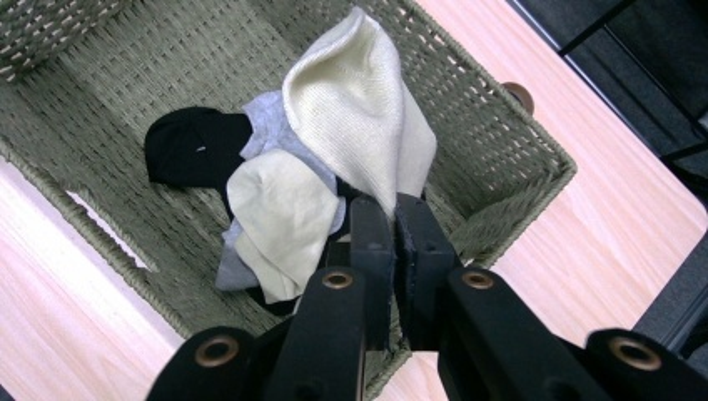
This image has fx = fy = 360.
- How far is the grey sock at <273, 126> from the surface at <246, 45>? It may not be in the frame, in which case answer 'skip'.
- around 0.097 m
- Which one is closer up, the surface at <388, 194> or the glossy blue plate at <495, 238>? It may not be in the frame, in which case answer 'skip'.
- skip
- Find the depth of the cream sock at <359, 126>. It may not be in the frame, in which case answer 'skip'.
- around 0.117 m
